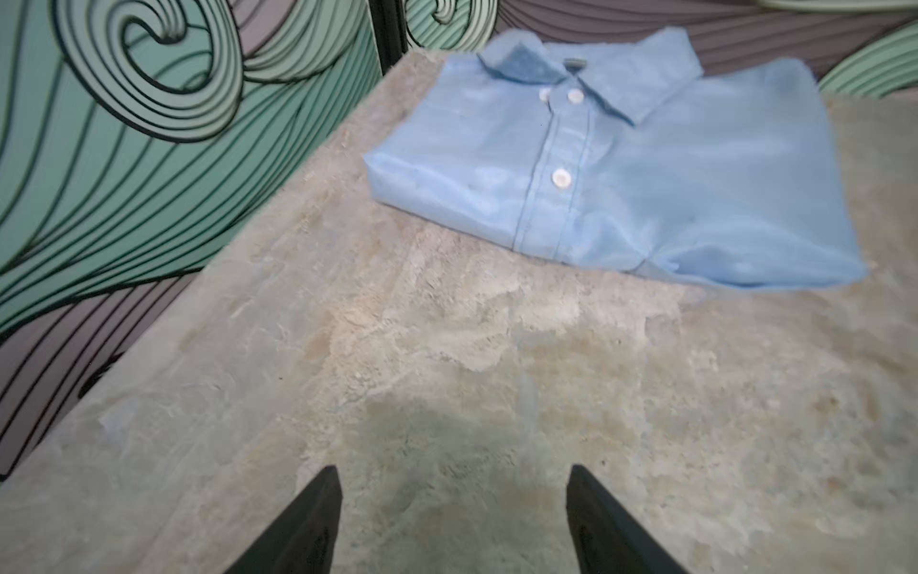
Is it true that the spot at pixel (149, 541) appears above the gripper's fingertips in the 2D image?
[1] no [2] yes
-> 1
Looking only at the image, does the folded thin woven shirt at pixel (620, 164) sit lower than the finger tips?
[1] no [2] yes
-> 1
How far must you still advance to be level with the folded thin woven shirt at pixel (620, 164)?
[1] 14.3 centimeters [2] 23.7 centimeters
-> 1
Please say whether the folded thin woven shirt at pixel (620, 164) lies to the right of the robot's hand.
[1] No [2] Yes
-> 2
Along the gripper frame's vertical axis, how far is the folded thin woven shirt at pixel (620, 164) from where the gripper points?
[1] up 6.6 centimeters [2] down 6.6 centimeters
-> 1
